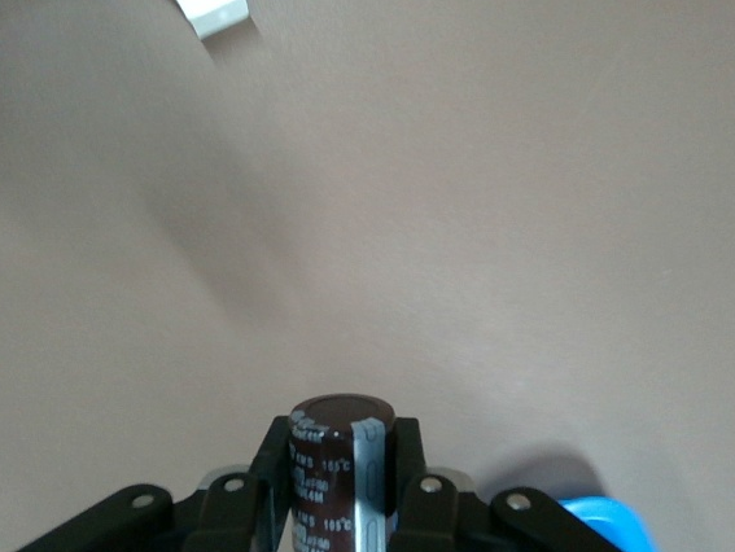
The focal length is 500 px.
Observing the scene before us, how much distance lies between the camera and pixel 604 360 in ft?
0.937

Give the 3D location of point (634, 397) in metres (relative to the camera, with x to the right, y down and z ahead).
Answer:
(0.158, 0.072, 0.293)

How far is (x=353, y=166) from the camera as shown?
0.811 ft

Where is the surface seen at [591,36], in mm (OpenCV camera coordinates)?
(111, -119, 245)

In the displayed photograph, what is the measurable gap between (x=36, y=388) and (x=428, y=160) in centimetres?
22.9

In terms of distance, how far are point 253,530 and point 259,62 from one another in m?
0.203

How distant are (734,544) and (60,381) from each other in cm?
42.4

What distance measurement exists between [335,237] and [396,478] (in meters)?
0.147

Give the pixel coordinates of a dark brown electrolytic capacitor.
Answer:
[326,476]

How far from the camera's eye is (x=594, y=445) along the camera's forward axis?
29.8 centimetres

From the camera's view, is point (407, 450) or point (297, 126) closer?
point (407, 450)

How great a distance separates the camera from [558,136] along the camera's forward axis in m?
0.254

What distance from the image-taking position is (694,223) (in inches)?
10.71

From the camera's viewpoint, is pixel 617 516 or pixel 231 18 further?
pixel 617 516

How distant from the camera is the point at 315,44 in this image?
23.3 centimetres

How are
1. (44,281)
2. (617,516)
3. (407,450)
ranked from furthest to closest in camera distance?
(617,516) → (44,281) → (407,450)

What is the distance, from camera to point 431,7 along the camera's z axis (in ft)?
0.769

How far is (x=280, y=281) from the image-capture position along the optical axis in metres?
0.256
